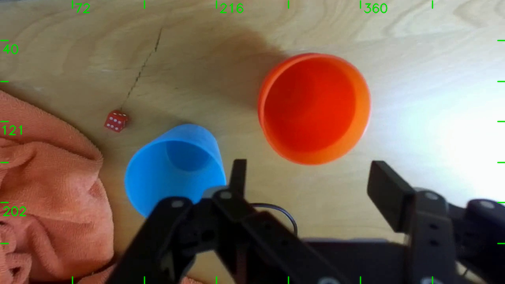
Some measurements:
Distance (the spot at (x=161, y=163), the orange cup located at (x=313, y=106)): 16.0 centimeters.
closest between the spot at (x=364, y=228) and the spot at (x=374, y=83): The spot at (x=374, y=83).
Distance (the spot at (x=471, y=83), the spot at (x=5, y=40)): 45.1 centimeters.
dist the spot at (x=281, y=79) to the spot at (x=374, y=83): 9.6 centimeters.
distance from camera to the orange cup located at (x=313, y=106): 28.8 centimeters.
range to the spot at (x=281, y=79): 28.5 centimeters.
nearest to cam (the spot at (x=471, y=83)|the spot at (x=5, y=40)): The spot at (x=5, y=40).
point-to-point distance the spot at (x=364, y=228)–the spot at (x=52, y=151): 34.6 centimeters.
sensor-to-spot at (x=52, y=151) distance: 26.7 centimeters.
